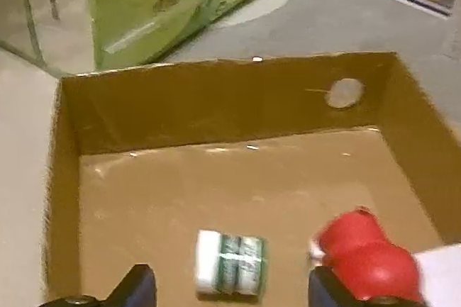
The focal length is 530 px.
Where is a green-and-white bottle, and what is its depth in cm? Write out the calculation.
Pixel: (231, 274)
Endpoints: (195, 264), (265, 268)
Apparent size = sqrt((265 - 195)**2 + (268 - 264)**2) = 70 px
True size ~ 3.3 cm
Depth = focal length * true size / apparent size = 530 * 3.3 / 70 = 25.0 cm
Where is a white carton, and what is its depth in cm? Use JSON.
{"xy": [451, 281], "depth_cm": 24.9}
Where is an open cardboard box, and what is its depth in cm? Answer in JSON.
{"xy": [220, 103], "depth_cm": 32.6}
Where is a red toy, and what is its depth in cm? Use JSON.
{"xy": [366, 263], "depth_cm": 23.6}
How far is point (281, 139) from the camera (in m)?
0.352
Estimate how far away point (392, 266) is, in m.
0.235
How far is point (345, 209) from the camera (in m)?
0.311
